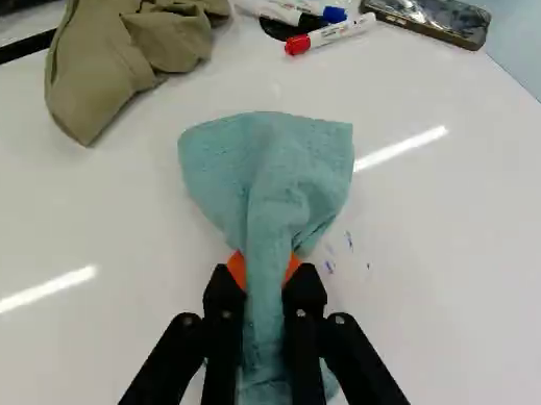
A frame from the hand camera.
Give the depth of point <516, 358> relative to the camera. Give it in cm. 18.1cm.
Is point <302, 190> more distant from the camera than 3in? Yes.
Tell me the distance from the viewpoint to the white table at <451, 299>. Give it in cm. Somewhere near 19.8cm.
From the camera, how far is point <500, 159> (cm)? It's roughly 25.5cm from the lens.
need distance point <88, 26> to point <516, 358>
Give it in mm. About 527mm, straight-line.
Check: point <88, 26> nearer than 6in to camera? No.
